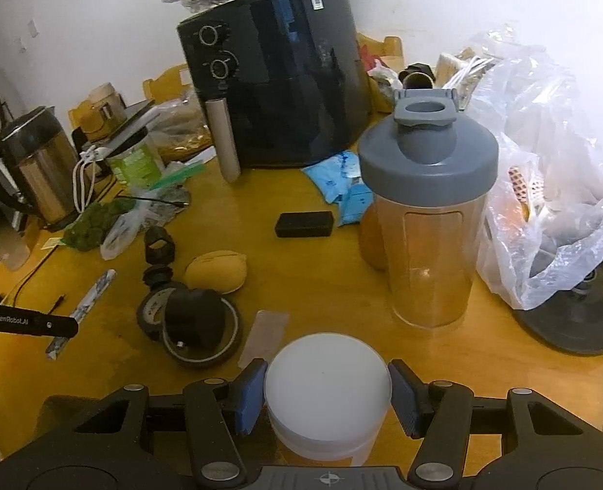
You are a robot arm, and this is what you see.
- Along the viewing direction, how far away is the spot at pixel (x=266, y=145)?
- about 22.2 in
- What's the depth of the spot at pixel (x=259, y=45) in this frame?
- about 17.7 in
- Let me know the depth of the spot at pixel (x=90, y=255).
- about 21.9 in
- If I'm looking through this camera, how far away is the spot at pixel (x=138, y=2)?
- about 35.5 in
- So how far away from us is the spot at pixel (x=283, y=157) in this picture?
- about 22.5 in
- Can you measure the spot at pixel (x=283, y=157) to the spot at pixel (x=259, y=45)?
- about 7.3 in
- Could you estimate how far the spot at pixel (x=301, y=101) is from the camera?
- about 20.0 in
